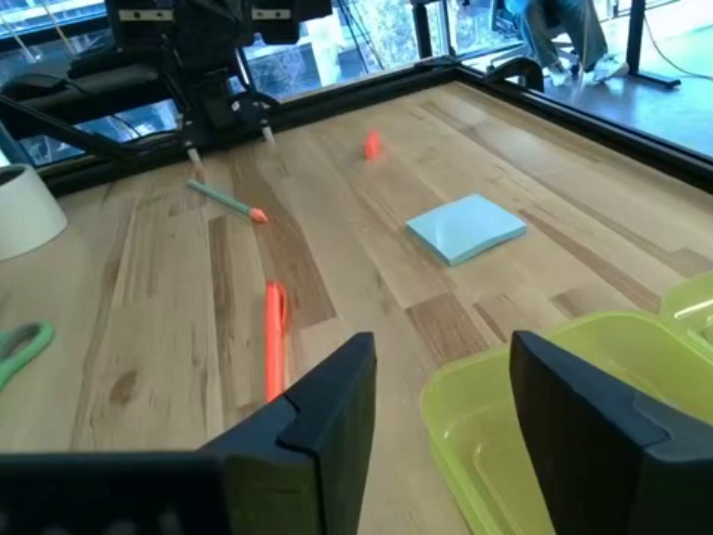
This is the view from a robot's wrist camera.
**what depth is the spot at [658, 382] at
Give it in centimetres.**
24.0 cm.

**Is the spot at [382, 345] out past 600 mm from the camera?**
No.

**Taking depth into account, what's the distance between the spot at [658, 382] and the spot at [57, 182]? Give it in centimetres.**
74.4 cm.

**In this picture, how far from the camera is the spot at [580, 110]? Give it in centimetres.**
53.0 cm.

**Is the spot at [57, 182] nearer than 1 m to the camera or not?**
Yes.

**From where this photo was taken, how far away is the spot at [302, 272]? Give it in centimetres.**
41.0 cm.

